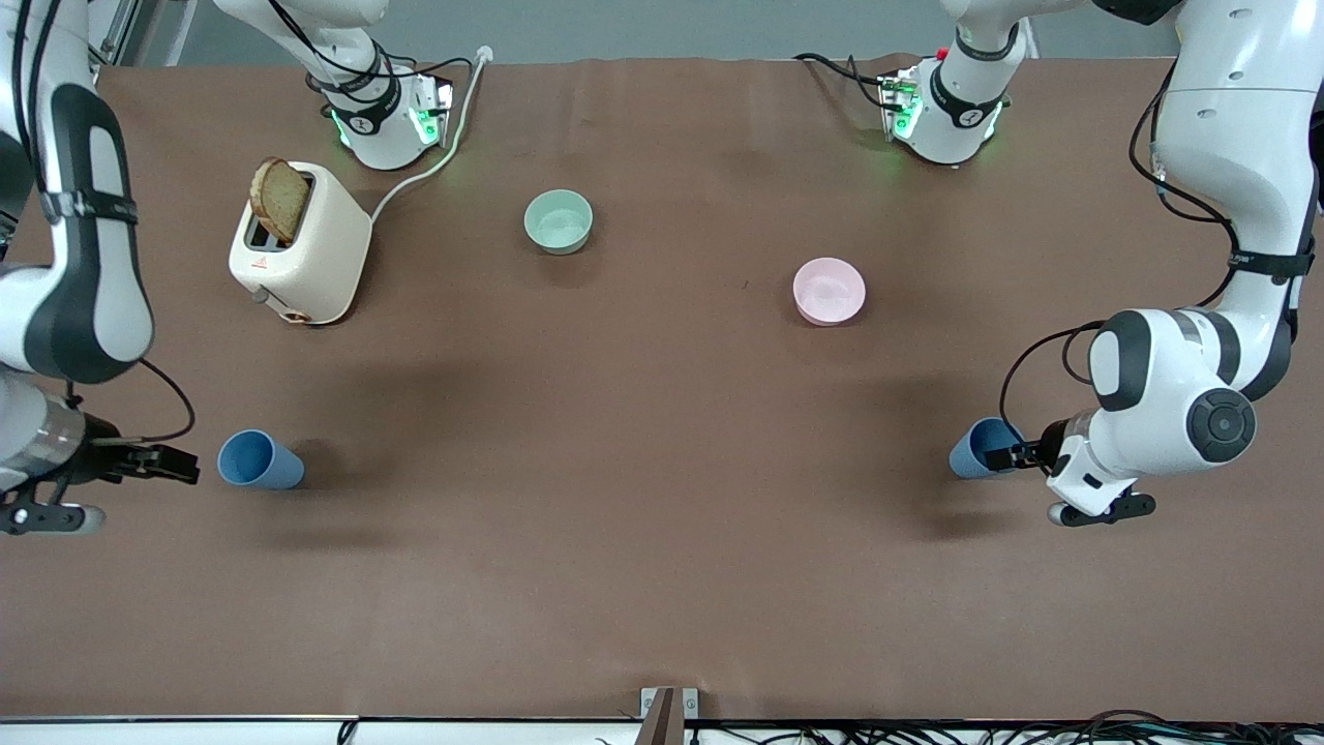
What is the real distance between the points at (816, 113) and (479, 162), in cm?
66.0
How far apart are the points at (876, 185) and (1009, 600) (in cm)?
74.0
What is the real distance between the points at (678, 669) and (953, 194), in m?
0.954
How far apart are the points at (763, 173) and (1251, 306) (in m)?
0.778
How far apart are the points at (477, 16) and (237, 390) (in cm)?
196.5
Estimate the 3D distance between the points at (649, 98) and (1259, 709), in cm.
137.6
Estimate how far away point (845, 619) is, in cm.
99.9
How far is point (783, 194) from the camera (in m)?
1.269
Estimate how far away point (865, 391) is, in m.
1.124
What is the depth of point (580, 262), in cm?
122.5
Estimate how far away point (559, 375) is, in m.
1.149
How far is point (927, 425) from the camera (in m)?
1.101
